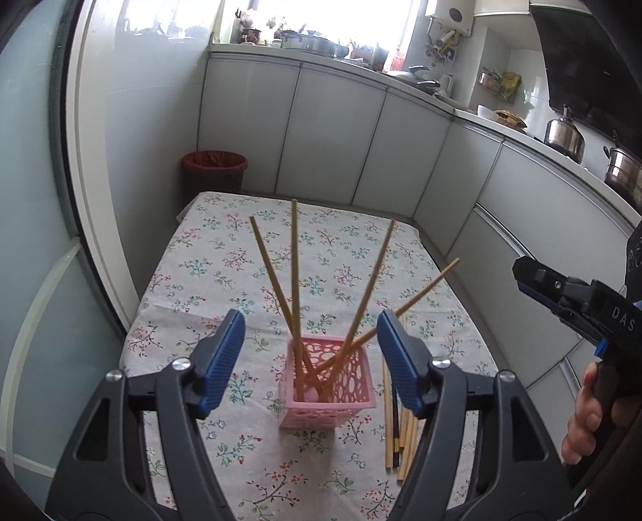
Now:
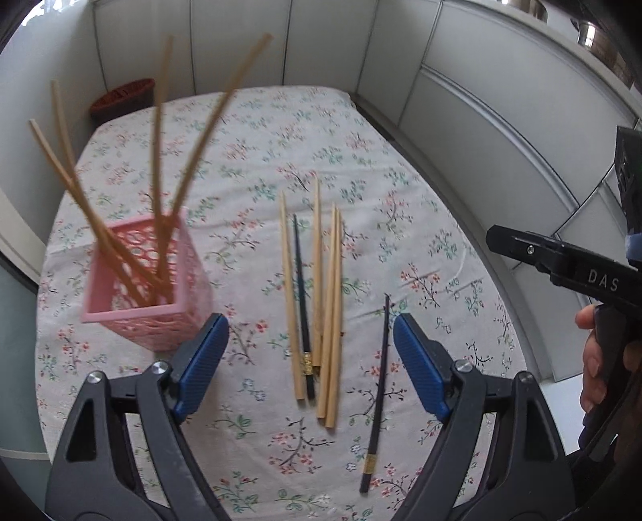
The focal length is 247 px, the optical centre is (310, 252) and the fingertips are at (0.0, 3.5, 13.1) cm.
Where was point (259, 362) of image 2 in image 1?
[364, 442]
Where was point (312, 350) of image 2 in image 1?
[399, 436]
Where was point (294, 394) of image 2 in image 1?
[385, 464]
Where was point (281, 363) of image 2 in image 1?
[378, 444]
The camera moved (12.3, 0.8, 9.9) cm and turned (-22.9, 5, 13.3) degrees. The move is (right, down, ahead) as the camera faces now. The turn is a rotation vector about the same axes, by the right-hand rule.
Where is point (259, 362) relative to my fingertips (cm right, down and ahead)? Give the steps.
In image 1: (364, 442)
Lens distortion: too large to triangulate
Estimated depth: about 19.4 cm
Right of the camera: about -4.4 cm
Down from the camera: about 9.4 cm
Offset = (right, down, depth) - fingertips = (-4.4, 9.4, 19.4) - (0.0, 3.5, 13.1) = (-4.4, 5.9, 6.3) cm
If I closed now, would that point be between the fingertips? no
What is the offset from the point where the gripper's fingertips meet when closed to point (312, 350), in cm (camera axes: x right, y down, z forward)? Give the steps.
In image 1: (399, 436)
Lens distortion: too large to triangulate
Estimated depth: about 20.3 cm
Right of the camera: about 0.2 cm
Down from the camera: about 8.5 cm
Offset = (right, down, depth) - fingertips = (0.2, 8.5, 20.3) - (0.0, 3.5, 13.1) = (0.2, 5.0, 7.2) cm
If I closed now, would that point be between the fingertips? no
